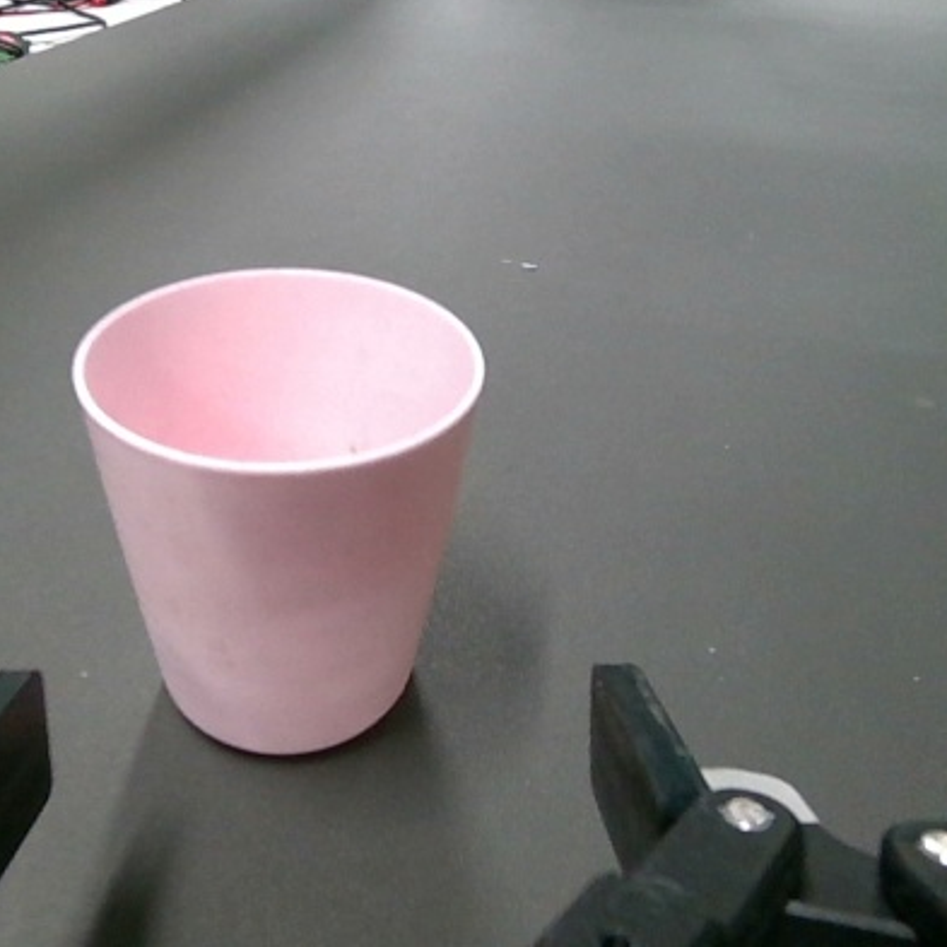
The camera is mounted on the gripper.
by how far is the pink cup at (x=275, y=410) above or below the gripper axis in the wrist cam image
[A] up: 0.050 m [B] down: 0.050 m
[A]
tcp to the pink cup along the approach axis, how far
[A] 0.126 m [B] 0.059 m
[B]
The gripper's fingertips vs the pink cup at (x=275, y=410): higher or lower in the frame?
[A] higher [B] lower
[B]
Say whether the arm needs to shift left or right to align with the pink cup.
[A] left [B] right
[A]
